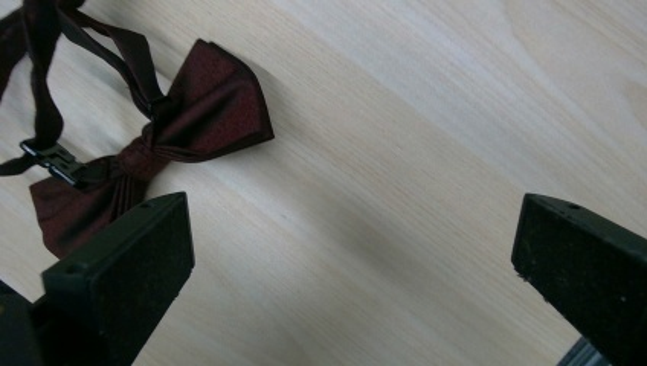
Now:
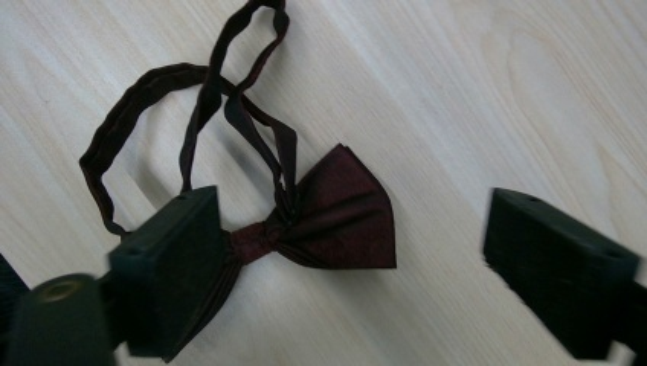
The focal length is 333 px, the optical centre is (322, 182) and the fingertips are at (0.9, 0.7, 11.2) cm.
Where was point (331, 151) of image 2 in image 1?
[193, 48]
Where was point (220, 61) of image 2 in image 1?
out of view
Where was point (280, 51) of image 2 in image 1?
out of view
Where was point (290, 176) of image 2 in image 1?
[148, 79]
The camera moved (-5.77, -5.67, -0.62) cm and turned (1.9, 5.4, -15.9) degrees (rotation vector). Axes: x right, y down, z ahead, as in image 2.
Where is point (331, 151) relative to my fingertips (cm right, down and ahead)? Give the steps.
Match in image 1: (193, 48)
Lens distortion: small
Corrected for the turn = (193, 48) rotated by (-1.9, -5.4, 15.9) degrees = (200, 21)
Disparity in x = 200 − 331 = -131 px
Pixels from centre = 200 − 322 = -122 px
Depth = (focal length × move right − pixels from centre × move ahead) ÷ disparity = (333 × (-5.77) − (-122) × (-0.62)) ÷ (-131) = (-1921.41 − 75.64) ÷ (-131) = -1997.05 ÷ (-131) = 15.2 cm
Right of the camera = (x − centre x) × depth ÷ focal length = (331 − 322) × 15.2 ÷ 333 = 0.4 cm
Down from the camera = (y − centre y) × depth ÷ focal length = (151 − 182) × 15.2 ÷ 333 = -1.4 cm
From the fingertips = (right, down, depth) − fingertips = (0.4, -1.4, 15.2) − (0.9, 0.7, 11.2) = (-0.5, -2.1, 4.0) cm
Would closing now pinch that exact spot? no
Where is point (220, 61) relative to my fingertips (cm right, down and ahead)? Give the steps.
Match in image 1: out of view, so can't triangulate
Estimated depth ≈ 15.3 cm
Right of the camera = (x − centre x) × depth ÷ focal length = (220 − 322) × 15.3 ÷ 333 = -4.7 cm
Down from the camera = (y − centre y) × depth ÷ focal length = (61 − 182) × 15.3 ÷ 333 = -5.6 cm
From the fingertips = (right, down, depth) − fingertips = (-4.7, -5.6, 15.3) − (0.9, 0.7, 11.2) = (-5.6, -6.3, 4.1) cm
Would closing now pinch that exact spot? no
